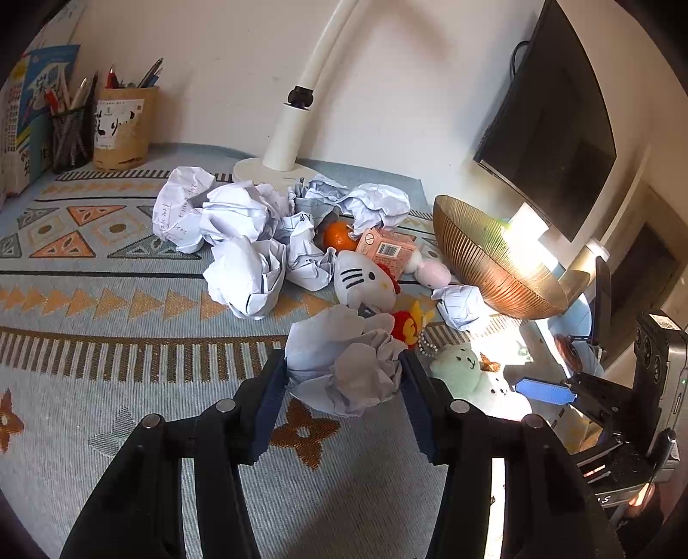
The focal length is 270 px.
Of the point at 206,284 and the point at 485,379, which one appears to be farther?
the point at 485,379

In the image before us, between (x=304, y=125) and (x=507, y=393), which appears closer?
(x=507, y=393)

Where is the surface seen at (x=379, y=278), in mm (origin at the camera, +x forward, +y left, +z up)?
(191, -28, 6)

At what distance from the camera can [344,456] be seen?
0.124m

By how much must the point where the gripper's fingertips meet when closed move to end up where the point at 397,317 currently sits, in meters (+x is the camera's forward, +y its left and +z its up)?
(0.060, -0.042, 0.013)

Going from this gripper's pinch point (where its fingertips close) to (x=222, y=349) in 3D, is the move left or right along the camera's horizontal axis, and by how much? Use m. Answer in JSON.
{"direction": "left", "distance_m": 0.071}

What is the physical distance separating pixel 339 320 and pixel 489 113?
641mm

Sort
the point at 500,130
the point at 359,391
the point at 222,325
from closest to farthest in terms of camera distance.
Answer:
the point at 359,391, the point at 222,325, the point at 500,130

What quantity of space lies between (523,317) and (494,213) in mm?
554

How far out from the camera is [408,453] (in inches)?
5.40

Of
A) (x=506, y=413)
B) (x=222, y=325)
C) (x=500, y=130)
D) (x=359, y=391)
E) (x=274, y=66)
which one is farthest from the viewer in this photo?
(x=500, y=130)

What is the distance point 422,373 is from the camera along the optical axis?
0.307ft

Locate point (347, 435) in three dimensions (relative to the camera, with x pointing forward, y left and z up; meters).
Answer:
(0.135, -0.004, -0.086)

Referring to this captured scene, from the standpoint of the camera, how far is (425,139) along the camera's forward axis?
0.471m

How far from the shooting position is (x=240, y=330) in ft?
0.531

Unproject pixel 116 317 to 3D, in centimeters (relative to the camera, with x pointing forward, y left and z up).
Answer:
(12.4, 14.5, -2.0)

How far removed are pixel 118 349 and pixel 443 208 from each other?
1.416 ft

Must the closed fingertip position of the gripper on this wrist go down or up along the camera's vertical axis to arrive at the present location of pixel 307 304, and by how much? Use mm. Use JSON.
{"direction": "up", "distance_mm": 21}

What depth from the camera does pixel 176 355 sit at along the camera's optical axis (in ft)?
0.423

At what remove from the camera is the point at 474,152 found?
1.718 feet

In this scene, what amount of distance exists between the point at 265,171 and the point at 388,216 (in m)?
0.213

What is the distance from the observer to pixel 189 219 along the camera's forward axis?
16.9 cm

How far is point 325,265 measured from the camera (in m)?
0.194

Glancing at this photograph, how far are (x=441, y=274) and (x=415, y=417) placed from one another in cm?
19.7

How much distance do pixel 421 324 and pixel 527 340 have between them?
0.225 meters

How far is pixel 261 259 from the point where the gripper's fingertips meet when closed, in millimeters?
73

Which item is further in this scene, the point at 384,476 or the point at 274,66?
the point at 274,66
